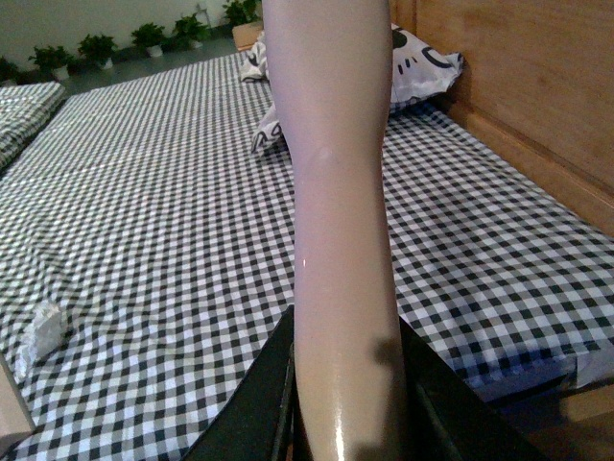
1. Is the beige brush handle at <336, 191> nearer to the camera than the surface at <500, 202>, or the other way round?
the beige brush handle at <336, 191>
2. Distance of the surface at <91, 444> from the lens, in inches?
14.4 in
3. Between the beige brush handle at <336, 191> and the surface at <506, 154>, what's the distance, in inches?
24.7 in
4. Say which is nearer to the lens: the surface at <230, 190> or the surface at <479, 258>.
the surface at <479, 258>
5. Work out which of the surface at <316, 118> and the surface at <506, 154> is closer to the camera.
the surface at <316, 118>
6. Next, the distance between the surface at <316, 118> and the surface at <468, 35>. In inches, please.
26.6 in
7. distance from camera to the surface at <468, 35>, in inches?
25.0 in
